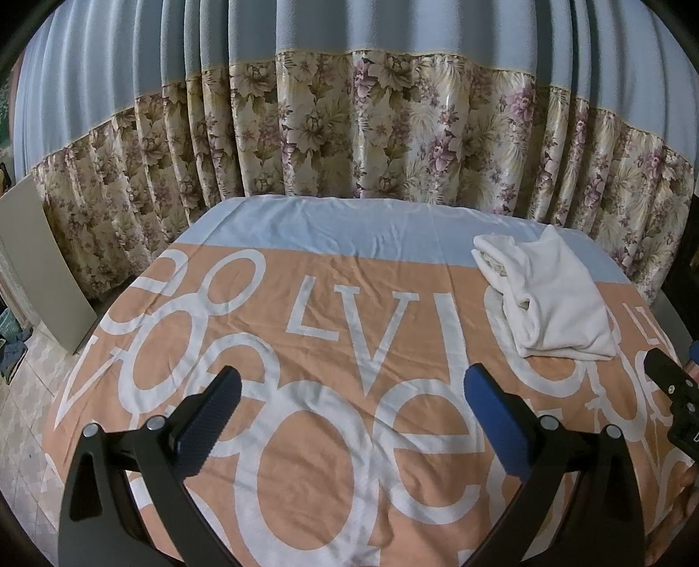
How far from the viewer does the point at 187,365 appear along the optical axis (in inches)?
10.37

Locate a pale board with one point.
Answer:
[38,270]

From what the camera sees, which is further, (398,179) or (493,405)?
(398,179)

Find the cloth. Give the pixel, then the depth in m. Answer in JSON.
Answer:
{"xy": [307, 394], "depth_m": 0.246}

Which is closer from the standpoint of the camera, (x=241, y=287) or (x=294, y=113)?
(x=241, y=287)

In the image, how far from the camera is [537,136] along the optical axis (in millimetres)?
583

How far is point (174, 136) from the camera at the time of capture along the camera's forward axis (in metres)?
0.67

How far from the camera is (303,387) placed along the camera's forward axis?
0.827ft

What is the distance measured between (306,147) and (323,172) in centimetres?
11.8

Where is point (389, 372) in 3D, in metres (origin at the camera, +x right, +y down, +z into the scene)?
(0.042, 0.092, 0.267)

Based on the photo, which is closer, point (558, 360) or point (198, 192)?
point (558, 360)

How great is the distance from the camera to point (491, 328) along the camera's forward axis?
308 millimetres

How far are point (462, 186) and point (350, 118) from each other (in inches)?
16.20

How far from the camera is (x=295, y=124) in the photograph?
0.65m

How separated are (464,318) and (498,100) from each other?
2.216ft

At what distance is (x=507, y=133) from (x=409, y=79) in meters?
0.32

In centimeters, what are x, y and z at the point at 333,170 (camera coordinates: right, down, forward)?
(-5.3, -37.0, 82.9)

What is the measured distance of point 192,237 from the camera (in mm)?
488

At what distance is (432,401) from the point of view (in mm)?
238
